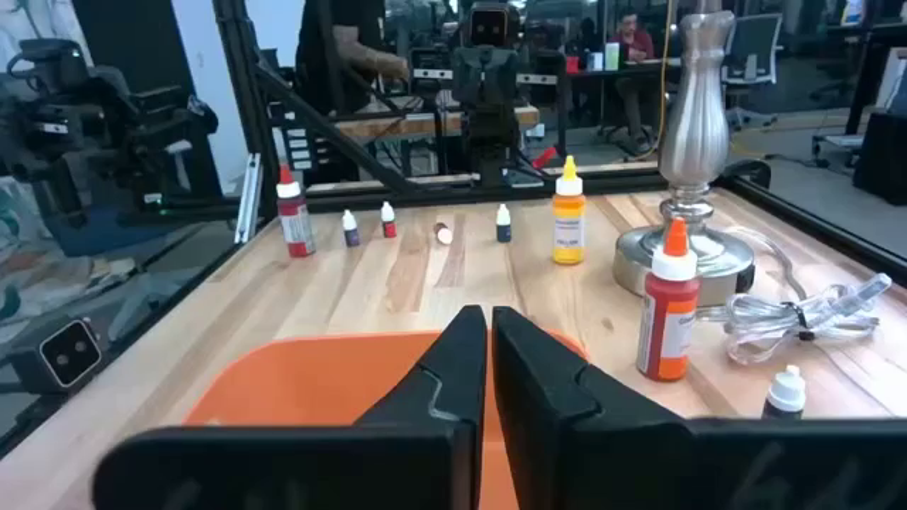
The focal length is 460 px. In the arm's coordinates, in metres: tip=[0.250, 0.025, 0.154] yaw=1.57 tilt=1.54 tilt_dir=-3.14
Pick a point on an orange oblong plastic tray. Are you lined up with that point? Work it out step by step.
Orange oblong plastic tray: at (288, 387)
Where the gripper would land if lowered vertically: below the picture
Gap right in the picture ≈ -0.124 m
Gap up in the picture ≈ 0.134 m
Picture right, in the arm's axes = (cos(yaw), sin(yaw)) = (cos(1.57), sin(1.57)) = (0.001, 1.000)
Picture up, in the arm's axes = (-sin(yaw), cos(yaw)) = (-1.000, 0.001)
Move = gap right × picture right + gap up × picture up = -0.124 × (0.001, 1.000) + 0.134 × (-1.000, 0.001) = (-0.134, -0.124) m
New position = tip + move = (0.250, 0.025) + (-0.134, -0.124) = (0.116, -0.099) m
Length of the move = √((-0.134)² + (-0.124)²) = 0.183 m
Lined up (within 0.02 m)? 0.183 ≥ 0.02, so no
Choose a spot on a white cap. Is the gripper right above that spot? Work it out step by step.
White cap: at (788, 387)
Where the gripper would land if lowered vertically: below the picture
Gap right in the picture ≈ 0.171 m
Gap up in the picture ≈ 0.124 m
Picture right, in the arm's axes = (cos(yaw), sin(yaw)) = (cos(1.57), sin(1.57)) = (0.001, 1.000)
Picture up, in the arm's axes = (-sin(yaw), cos(yaw)) = (-1.000, 0.001)
Move = gap right × picture right + gap up × picture up = 0.171 × (0.001, 1.000) + 0.124 × (-1.000, 0.001) = (-0.124, 0.171) m
New position = tip + move = (0.250, 0.025) + (-0.124, 0.171) = (0.126, 0.196) m
Length of the move = √((-0.124)² + 0.171²) = 0.211 m
Lined up (within 0.02 m)? 0.211 ≥ 0.02, so no
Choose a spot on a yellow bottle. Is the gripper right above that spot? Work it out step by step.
Yellow bottle: at (569, 199)
Where the gripper would land if lowered vertically: below the picture
Gap right in the picture ≈ 0.104 m
Gap up in the picture ≈ 0.383 m
Picture right, in the arm's axes = (cos(yaw), sin(yaw)) = (cos(1.57), sin(1.57)) = (0.001, 1.000)
Picture up, in the arm's axes = (-sin(yaw), cos(yaw)) = (-1.000, 0.001)
Move = gap right × picture right + gap up × picture up = 0.104 × (0.001, 1.000) + 0.383 × (-1.000, 0.001) = (-0.383, 0.104) m
New position = tip + move = (0.250, 0.025) + (-0.383, 0.104) = (-0.133, 0.129) m
Length of the move = √((-0.383)² + 0.104²) = 0.397 m
Lined up (within 0.02 m)? 0.397 ≥ 0.02, so no
